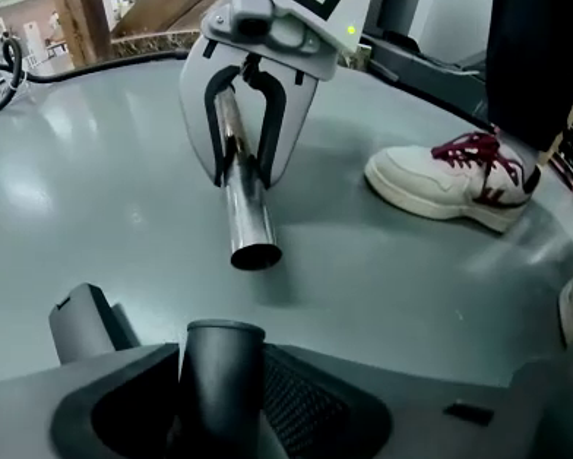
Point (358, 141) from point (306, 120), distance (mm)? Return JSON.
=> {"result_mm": 102}
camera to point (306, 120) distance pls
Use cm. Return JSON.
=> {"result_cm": 40.5}
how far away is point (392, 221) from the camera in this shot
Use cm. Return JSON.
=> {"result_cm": 27.4}
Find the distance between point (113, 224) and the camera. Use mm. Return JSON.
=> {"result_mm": 184}
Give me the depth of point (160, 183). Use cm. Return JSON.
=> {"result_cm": 23.4}
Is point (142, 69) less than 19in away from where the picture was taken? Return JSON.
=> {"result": false}
